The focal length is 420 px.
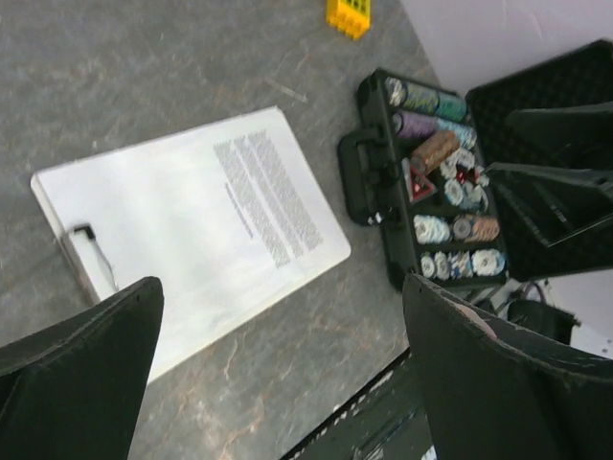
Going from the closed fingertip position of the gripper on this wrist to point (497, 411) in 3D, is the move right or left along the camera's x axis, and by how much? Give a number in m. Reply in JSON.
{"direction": "right", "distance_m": 0.047}

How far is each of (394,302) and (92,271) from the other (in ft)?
1.258

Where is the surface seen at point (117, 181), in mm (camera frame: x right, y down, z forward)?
(-188, -48, 401)

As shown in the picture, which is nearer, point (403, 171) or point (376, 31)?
point (403, 171)

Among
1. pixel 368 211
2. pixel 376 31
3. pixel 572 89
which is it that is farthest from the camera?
pixel 376 31

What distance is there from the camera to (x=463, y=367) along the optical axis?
9.9 cm

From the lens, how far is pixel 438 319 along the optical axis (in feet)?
0.375

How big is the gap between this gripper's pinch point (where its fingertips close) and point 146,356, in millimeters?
51

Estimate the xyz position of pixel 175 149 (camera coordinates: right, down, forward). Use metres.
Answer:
(-0.144, -0.089, 0.447)

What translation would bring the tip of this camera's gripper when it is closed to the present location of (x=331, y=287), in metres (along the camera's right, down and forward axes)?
(0.040, 0.052, 0.373)

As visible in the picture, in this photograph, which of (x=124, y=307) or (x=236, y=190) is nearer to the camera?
(x=124, y=307)

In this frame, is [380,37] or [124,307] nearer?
[124,307]

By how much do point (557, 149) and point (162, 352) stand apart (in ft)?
1.373

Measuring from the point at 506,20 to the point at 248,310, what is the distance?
0.647 m

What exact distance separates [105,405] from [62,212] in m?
0.326

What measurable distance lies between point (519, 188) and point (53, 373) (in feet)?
1.145

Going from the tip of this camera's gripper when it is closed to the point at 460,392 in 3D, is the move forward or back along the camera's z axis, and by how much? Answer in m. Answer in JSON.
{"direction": "back", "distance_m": 0.048}

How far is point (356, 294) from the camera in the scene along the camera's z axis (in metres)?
0.542

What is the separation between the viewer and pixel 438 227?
599 millimetres

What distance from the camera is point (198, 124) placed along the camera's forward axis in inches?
18.60

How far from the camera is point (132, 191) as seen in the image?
0.409m

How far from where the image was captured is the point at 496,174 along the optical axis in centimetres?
34.3

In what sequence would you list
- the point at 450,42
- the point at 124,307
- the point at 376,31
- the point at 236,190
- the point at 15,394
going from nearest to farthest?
the point at 15,394 < the point at 124,307 < the point at 236,190 < the point at 376,31 < the point at 450,42

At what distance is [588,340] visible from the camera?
19.80 inches

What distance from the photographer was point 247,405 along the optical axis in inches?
16.53

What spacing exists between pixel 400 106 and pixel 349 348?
350mm

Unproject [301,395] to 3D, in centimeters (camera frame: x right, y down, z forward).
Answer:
(-0.7, 18.4, 45.8)
